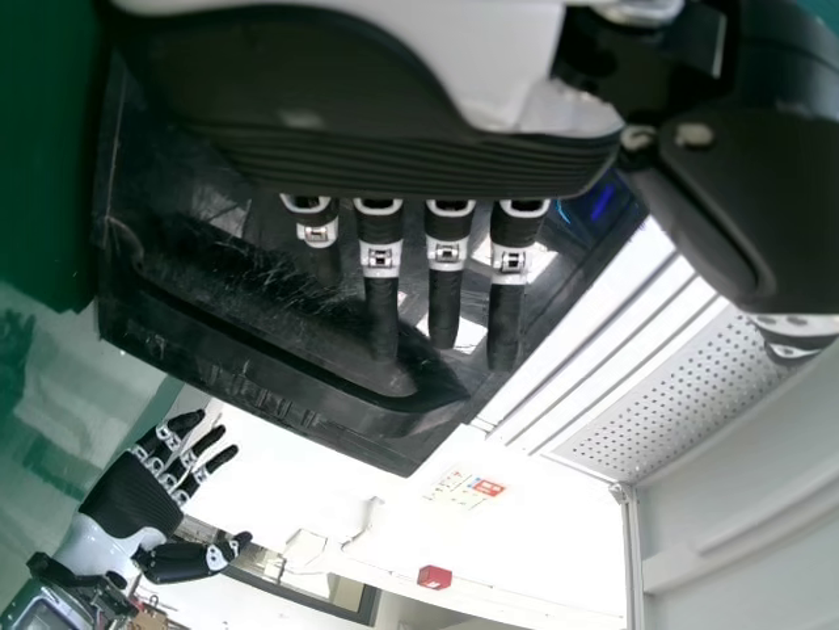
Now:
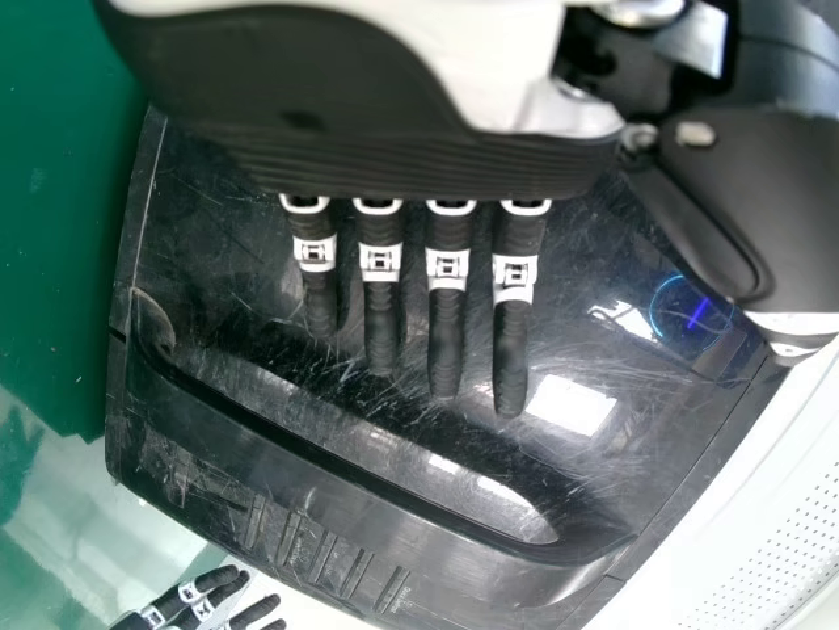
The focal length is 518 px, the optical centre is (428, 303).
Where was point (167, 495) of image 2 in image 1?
[149, 350]
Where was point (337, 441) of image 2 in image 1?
[262, 314]
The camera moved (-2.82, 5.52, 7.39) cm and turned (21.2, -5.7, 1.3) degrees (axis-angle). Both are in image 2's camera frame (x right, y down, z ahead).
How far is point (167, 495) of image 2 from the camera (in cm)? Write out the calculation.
Same point in image 1: (149, 350)
Lens distortion: too large to triangulate
Estimated depth: about 21.1 cm
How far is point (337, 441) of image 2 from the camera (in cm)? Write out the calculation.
Same point in image 1: (262, 314)
Lens distortion: small
Without the rotation = (262, 314) rotated by (-21.2, 5.7, -1.3) degrees = (309, 517)
Disparity in y = 517 - 441 = 76 px
Pixels from centre = 517 - 303 = 214 px
Depth = (focal length * move down - pixels from centre * move ahead) / disparity = (518 * 5.52 - 214 * 7.39) / 76 = (2859.36 - 1581.46) / 76 = 1277.9 / 76 = 16.8 cm
